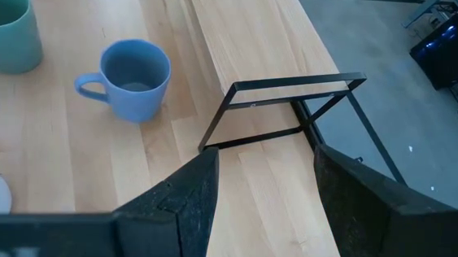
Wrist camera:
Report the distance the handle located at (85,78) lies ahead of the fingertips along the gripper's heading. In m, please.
Approx. 0.221 m.
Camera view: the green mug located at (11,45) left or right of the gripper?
Left.
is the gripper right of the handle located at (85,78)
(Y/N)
Y.
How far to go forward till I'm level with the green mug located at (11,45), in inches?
Approx. 9.6 in.
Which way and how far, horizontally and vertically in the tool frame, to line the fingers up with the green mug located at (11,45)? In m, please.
Left 0.299 m, up 0.023 m.
